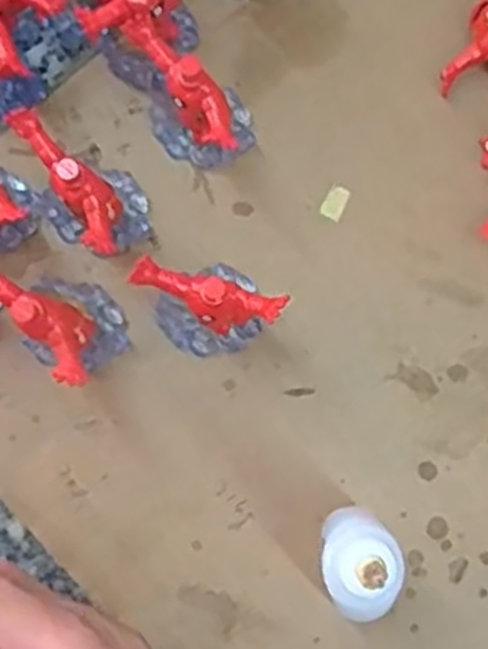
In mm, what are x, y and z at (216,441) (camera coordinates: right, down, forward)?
(-9, 41, 307)

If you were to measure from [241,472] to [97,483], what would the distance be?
50 mm

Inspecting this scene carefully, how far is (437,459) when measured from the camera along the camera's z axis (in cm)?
30.4

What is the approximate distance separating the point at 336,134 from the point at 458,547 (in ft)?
0.51

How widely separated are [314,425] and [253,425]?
0.070 ft

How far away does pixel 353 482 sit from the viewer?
0.30m

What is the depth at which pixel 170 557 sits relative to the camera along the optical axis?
297 mm

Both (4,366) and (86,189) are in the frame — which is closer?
(86,189)

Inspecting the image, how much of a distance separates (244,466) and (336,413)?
37 mm

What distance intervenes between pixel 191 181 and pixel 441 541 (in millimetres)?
158

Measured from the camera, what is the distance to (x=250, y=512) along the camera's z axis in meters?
0.30

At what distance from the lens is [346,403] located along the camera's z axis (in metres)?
0.31

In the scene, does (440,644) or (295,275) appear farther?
(295,275)

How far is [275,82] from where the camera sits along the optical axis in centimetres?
33.8

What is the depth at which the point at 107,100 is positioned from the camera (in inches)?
13.28

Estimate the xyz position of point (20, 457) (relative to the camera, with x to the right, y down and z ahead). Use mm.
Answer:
(-78, 47, 310)

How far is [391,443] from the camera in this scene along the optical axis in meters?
0.31

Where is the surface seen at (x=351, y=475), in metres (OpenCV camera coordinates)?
(0.038, 0.053, 0.304)

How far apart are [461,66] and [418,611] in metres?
0.20

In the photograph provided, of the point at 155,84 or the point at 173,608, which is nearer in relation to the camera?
the point at 173,608

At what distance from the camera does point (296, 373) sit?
12.29 inches
